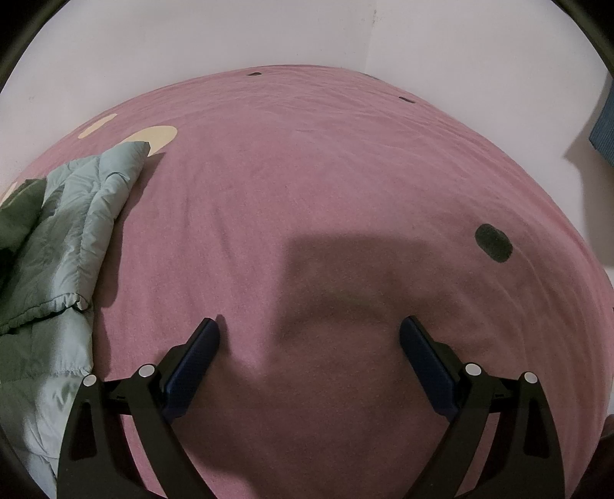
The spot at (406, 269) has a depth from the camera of 12.3 centimetres.
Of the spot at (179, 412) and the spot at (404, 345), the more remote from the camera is the spot at (404, 345).
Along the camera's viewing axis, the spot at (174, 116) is 25.9 centimetres out.
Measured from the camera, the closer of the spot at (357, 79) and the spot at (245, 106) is the spot at (245, 106).
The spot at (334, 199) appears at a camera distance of 15.4 centimetres.
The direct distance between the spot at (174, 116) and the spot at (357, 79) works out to 44.4 centimetres.
